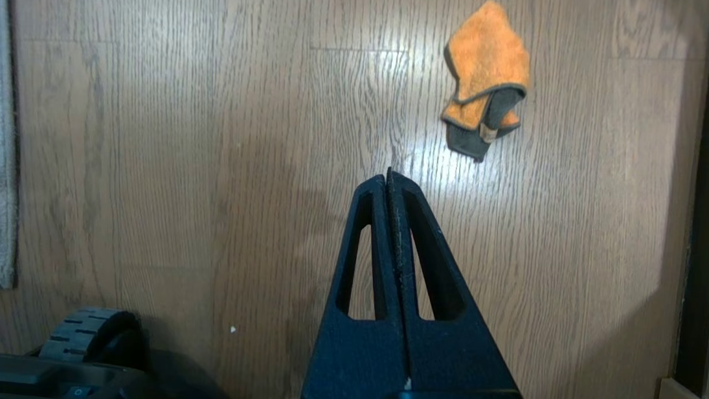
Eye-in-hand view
the spot at (338, 100) observed depth (centimetres):
54.1
real distance the spot at (338, 100) to the spot at (215, 316) (centimetres):
33.7
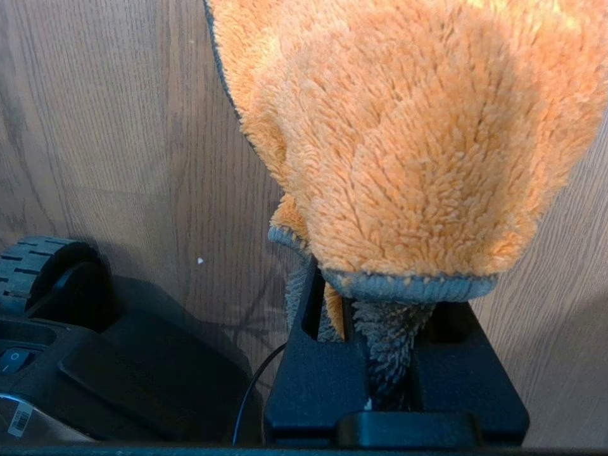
the spot at (233, 139) observed depth (centimetres):
44.9
real distance the spot at (116, 431) to the spot at (124, 375) (centimetres):
4.6
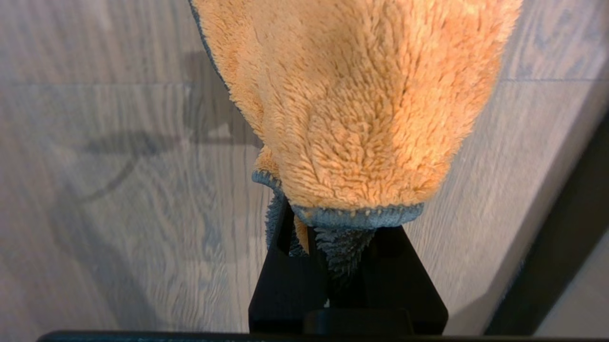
the spot at (47, 33) observed depth (centimetres):
20.0
real distance the spot at (46, 220) to the spot at (81, 57) (centimetres):
15.1
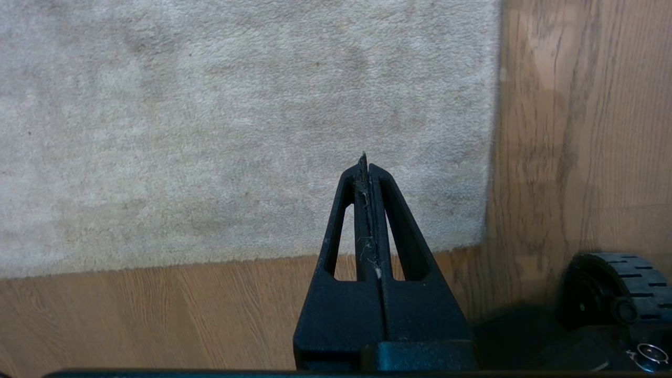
the spot at (567, 353) observed depth (centimetres):
33.6
real distance the spot at (630, 18) to the spot at (480, 35) (centimetres):
17.4
